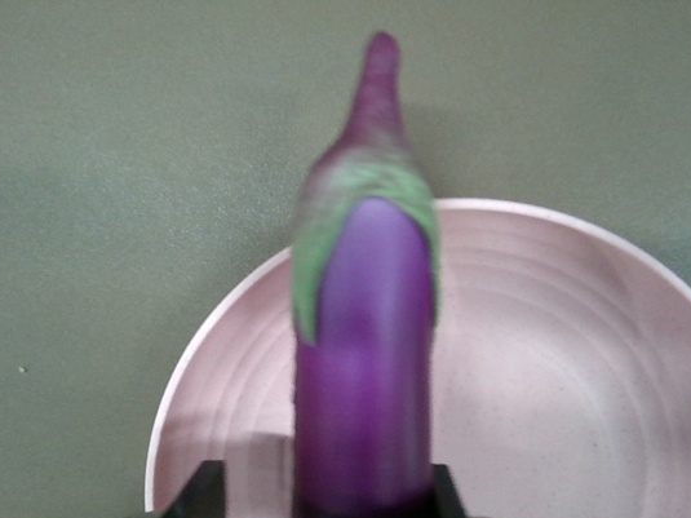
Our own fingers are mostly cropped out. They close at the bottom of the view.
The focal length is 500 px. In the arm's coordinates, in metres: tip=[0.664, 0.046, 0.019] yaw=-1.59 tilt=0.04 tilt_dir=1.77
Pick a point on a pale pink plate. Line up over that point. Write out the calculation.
Pale pink plate: pixel (599, 407)
Spot straight below the gripper: (323, 504)
Offset right in the picture ≈ 0.094 m
Offset up in the picture ≈ 0.028 m
Picture right, in the arm's axes = (cos(yaw), sin(yaw)) = (cos(-1.59), sin(-1.59)) = (-0.019, -1.000)
Picture up, in the arm's axes = (-sin(yaw), cos(yaw)) = (1.000, -0.019)
Move = offset right × picture right + offset up × picture up = 0.094 × (-0.019, -1.000) + 0.028 × (1.000, -0.019) = (0.026, -0.095) m
Target = tip + move = (0.664, 0.046) + (0.026, -0.095) = (0.690, -0.049) m
Distance to move = √(0.026² + (-0.095)²) = 0.098 m
Already lined up (within 0.02 m)? 0.098 ≥ 0.02, so no
